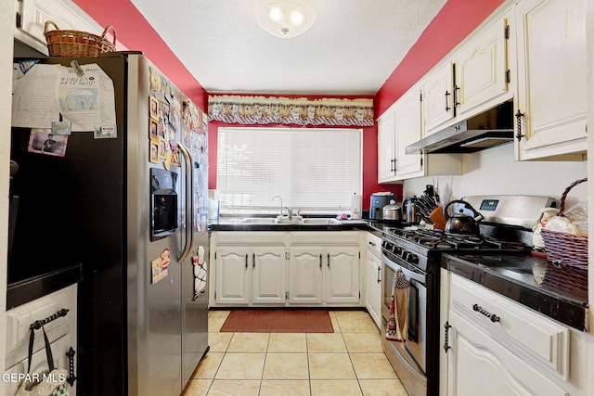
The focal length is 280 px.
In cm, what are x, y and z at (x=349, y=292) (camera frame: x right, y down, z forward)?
(54, 97, 287)

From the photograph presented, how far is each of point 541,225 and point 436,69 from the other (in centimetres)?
126

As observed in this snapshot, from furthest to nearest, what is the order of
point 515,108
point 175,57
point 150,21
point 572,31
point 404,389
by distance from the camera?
1. point 175,57
2. point 150,21
3. point 404,389
4. point 515,108
5. point 572,31

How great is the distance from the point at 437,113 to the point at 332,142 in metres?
1.72

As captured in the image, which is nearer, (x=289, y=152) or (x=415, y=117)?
(x=415, y=117)

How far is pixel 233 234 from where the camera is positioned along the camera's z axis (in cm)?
281

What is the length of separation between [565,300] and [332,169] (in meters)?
2.93

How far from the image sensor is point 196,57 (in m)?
2.68

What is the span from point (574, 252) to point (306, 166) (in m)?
2.77

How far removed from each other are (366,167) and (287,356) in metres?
2.35

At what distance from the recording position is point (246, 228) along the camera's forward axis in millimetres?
2801

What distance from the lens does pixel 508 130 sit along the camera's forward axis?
54.6 inches

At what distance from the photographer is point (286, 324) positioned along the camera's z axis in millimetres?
2598

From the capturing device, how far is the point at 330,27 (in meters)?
2.18

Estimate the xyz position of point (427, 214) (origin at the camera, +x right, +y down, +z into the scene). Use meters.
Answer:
(1.18, 0.15, 2.55)

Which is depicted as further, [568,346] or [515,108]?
[515,108]

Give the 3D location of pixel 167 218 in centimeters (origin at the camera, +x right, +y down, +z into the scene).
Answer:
(-65, 10, 141)

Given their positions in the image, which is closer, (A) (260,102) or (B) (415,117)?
(B) (415,117)

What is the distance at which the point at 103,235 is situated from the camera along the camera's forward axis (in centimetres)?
113

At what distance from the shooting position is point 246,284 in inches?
111

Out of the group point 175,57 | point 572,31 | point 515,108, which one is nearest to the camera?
point 572,31

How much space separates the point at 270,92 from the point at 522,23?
264cm

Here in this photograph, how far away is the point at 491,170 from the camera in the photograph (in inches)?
74.5
